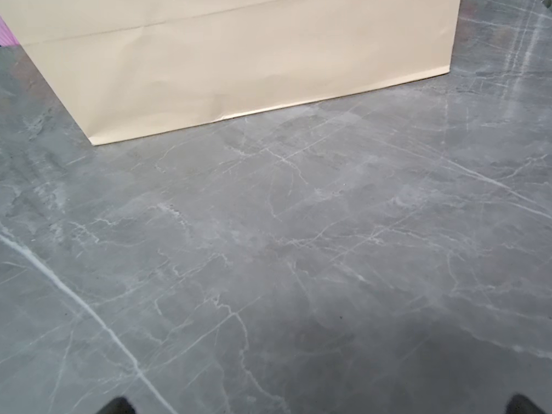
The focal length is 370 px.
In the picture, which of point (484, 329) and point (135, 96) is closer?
point (484, 329)

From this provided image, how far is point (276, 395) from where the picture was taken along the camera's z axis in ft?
0.537

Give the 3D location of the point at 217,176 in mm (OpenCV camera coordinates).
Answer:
(-36, -19, 252)

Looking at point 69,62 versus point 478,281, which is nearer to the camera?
point 478,281

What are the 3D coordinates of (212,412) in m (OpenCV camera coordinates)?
(-0.026, 0.083, 0.164)

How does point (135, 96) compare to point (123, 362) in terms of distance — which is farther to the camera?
point (135, 96)

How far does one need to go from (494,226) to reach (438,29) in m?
0.141

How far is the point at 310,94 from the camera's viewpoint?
0.277 meters

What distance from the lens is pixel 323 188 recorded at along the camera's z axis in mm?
231

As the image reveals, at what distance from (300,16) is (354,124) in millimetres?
77

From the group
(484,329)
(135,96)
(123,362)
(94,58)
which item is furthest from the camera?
(135,96)

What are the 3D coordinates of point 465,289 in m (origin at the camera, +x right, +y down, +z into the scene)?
(0.096, 0.039, 0.176)

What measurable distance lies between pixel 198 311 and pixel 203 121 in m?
0.144

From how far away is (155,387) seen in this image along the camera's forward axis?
6.89 inches

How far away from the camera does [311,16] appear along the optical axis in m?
0.233

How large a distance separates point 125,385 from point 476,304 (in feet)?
0.554

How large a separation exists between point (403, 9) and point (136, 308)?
0.776 feet

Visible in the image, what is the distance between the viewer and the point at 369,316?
0.581 ft

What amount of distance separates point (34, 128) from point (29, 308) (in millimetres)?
165

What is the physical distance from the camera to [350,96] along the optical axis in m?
0.282

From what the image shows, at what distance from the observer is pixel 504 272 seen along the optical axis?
6.99 inches

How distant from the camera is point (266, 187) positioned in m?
0.239

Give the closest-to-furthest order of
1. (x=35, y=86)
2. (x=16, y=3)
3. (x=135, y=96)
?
(x=16, y=3)
(x=135, y=96)
(x=35, y=86)
